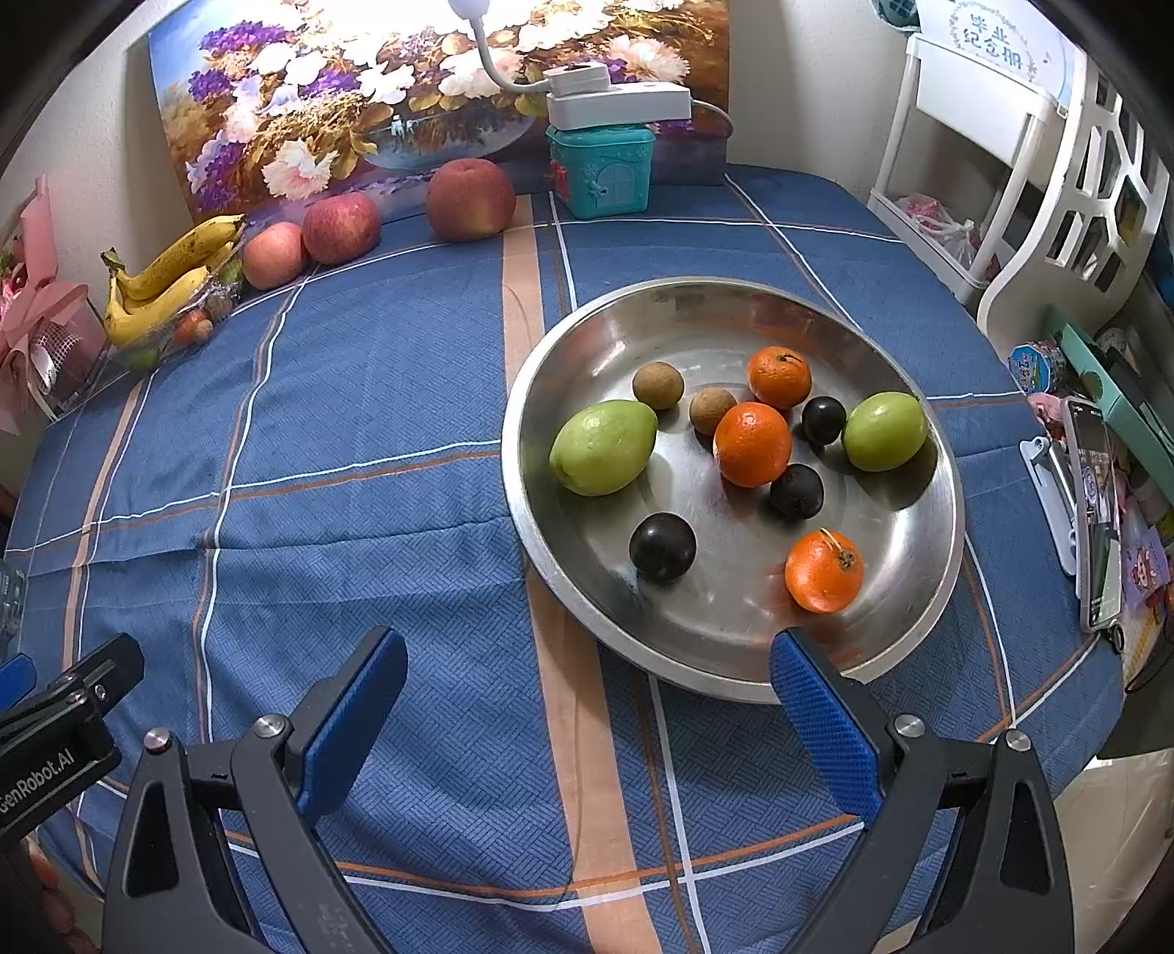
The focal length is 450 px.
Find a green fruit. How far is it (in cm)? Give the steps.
Pixel: (601, 452)
Opposite edges: (586, 495), (618, 400)
Apparent span = √((618 - 586)² + (495 - 400)²) = 100 px
Physical span ≈ 4.5 cm
Distance from the camera = focal length × physical span / apparent span = 450 × 4.5 / 100 = 20.2 cm
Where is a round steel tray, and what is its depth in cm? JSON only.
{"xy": [703, 630], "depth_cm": 18.1}
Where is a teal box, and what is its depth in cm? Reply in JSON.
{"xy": [601, 166], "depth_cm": 29.1}
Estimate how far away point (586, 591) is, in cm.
16.4
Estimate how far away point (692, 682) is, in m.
0.14
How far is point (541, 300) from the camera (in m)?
0.27
